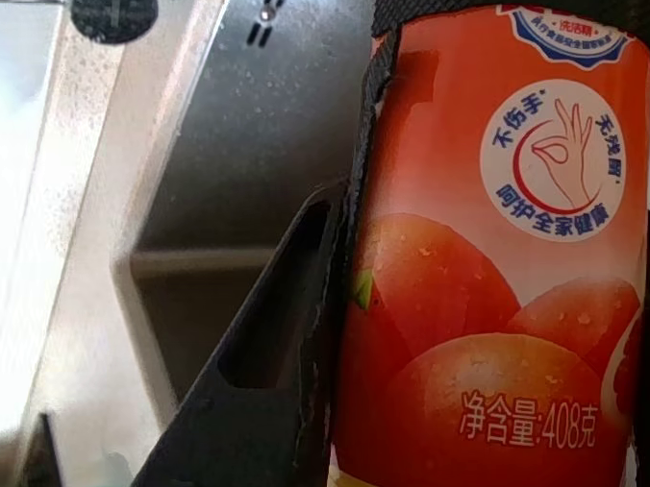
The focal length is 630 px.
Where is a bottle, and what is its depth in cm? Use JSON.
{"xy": [497, 284], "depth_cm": 9.2}
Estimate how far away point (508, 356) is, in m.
0.09
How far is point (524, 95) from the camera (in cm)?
9.5
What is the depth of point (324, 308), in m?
0.10
